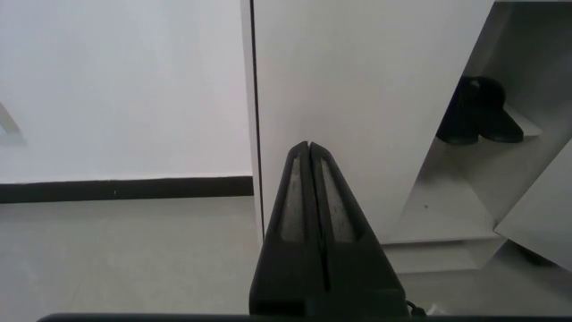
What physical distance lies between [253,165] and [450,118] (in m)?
0.39

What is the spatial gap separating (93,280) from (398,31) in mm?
850

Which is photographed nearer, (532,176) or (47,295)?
(532,176)

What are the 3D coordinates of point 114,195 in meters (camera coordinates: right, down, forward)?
(-0.521, 0.093, 0.889)

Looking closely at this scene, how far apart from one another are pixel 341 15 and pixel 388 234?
1.499 feet

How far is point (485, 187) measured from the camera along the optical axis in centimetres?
72.3

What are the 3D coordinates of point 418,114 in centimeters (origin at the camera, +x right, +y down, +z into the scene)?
(18.8, -7.2, 41.0)

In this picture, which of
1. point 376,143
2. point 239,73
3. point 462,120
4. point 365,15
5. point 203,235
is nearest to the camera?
point 365,15

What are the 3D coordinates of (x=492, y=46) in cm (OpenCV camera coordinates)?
(48.7, -27.8, 68.1)

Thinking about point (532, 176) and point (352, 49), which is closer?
point (352, 49)

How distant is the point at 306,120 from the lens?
0.39 m

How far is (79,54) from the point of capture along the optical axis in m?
0.63

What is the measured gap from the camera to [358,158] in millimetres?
453

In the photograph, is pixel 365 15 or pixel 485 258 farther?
pixel 485 258

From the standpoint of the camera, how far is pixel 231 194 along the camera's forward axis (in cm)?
92.2

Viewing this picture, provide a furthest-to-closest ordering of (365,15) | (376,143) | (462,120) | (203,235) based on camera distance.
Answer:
(203,235) > (462,120) > (376,143) > (365,15)

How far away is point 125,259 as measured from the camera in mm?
766

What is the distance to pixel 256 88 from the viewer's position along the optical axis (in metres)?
0.35

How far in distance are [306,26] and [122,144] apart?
671 millimetres

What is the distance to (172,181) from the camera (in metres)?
0.87

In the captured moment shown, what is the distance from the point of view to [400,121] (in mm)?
415

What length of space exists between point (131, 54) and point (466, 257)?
37.66 inches

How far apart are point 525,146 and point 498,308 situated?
39.9cm
